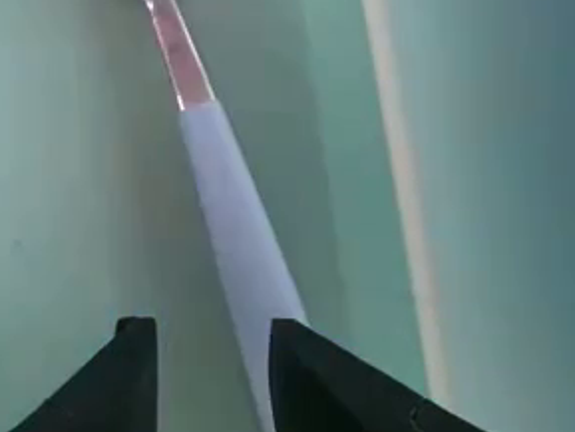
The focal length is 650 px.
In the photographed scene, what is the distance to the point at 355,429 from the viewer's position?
0.07 metres

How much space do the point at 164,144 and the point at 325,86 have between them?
0.113 feet

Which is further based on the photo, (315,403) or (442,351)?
(442,351)

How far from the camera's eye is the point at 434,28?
13.8 centimetres

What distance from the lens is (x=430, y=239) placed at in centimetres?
13.9

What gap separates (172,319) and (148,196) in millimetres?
26

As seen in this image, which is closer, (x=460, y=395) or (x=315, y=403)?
(x=315, y=403)

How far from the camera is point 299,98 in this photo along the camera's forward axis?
13.5 centimetres

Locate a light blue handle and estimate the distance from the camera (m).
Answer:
(217, 216), 0.131 m

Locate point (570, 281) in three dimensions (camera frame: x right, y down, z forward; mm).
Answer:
(58, 14, 148)

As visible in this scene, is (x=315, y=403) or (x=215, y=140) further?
(x=215, y=140)

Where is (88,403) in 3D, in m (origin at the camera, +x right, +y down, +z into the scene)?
(-0.022, 0.021, 0.070)

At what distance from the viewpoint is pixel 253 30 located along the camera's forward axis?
0.13m

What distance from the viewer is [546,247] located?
14.6cm

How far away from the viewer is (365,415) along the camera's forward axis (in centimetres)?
7.4

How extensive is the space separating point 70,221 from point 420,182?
0.234 feet

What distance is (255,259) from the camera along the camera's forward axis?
5.22 inches
